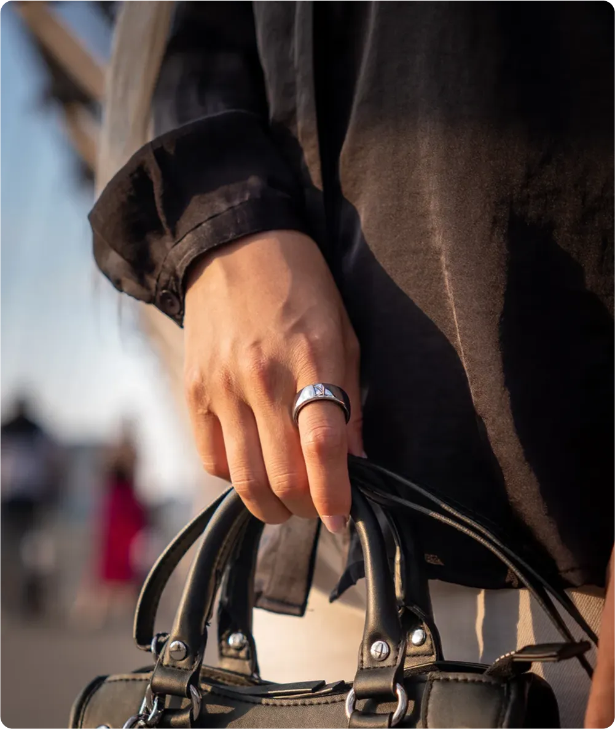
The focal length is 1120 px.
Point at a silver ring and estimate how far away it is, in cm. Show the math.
Location: (321, 395)
Edge pixels: (295, 398), (349, 397)
Span in the image = √((349 - 295)² + (398 - 397)²) = 54 px
True span ≈ 2.2 cm
Depth = focal length · true span / span in the image = 1120 · 2.2 / 54 = 45.6 cm
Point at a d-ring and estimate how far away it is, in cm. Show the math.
Location: (396, 713)
Edge pixels: (346, 702), (407, 705)
Span in the image = √((407 - 346)² + (705 - 702)²) = 61 px
True span ≈ 2.3 cm
Depth = focal length · true span / span in the image = 1120 · 2.3 / 61 = 42.2 cm
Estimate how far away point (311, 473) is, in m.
0.445
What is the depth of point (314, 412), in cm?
44.6
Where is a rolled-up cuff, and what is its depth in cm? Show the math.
Location: (190, 205)
Edge pixels: (101, 268), (273, 146)
Span in the image = √((273 - 101)² + (268 - 146)²) = 211 px
True span ≈ 9.7 cm
Depth = focal length · true span / span in the image = 1120 · 9.7 / 211 = 51.5 cm
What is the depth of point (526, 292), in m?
0.453
